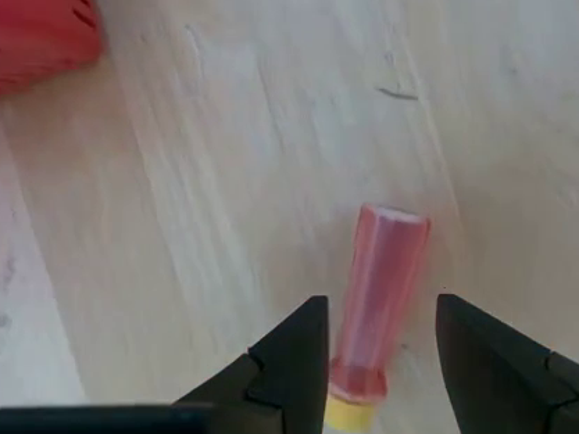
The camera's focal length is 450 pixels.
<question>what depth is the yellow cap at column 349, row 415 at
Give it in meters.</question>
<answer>Around 0.125 meters.</answer>
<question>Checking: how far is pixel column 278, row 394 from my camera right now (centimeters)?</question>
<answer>Estimated at 6.2 centimeters.</answer>
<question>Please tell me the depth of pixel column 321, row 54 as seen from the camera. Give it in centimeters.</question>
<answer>Looks like 13.8 centimeters.</answer>
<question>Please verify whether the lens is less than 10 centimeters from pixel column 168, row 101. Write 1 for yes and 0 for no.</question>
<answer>0</answer>
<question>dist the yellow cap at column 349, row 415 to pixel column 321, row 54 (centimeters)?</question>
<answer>~10.7 centimeters</answer>
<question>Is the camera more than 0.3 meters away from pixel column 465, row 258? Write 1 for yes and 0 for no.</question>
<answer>0</answer>
